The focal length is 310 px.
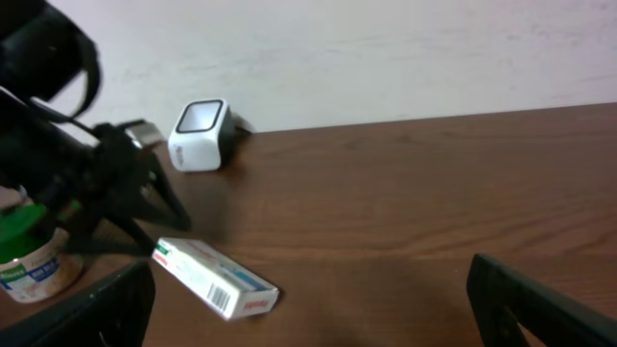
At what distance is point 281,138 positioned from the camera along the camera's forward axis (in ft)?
1.934

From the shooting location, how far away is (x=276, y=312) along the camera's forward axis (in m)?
0.274

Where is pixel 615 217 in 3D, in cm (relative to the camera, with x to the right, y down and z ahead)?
(31.2, 4.5, 31.2)

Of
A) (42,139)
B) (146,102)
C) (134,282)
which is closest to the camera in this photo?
(134,282)

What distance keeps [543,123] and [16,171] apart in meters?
0.654

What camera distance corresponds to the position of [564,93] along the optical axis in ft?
1.732

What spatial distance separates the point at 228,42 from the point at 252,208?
31.1 cm

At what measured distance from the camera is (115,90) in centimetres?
61.4

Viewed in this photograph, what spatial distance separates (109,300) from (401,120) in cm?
57.1

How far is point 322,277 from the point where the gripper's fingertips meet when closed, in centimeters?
21.7

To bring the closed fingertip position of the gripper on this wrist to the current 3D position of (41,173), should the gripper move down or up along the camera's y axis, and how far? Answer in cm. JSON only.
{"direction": "up", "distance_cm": 3.4}

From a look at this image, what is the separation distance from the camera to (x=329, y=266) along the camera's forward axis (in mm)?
310

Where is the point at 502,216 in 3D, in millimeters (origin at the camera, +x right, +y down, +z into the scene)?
(213, 48, 335)

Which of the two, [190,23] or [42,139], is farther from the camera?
[190,23]

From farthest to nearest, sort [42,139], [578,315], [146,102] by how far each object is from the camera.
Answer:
[146,102]
[42,139]
[578,315]

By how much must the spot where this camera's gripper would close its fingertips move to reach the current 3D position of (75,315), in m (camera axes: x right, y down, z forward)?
(-0.049, -0.004, -0.028)

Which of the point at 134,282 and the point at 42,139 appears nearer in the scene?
the point at 134,282

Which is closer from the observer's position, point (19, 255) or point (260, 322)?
point (260, 322)

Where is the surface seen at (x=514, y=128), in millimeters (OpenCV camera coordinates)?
(334, -70, 497)

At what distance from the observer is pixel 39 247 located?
301 millimetres

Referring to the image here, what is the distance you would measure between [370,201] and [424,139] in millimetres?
187

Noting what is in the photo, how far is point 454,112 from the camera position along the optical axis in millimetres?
564

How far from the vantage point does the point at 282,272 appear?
0.312m

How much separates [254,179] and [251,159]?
0.068 metres

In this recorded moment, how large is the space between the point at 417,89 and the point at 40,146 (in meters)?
0.524

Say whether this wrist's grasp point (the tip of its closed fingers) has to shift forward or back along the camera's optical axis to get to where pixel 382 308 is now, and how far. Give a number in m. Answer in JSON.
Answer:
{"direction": "forward", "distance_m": 0.168}

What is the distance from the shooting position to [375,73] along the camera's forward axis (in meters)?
0.544
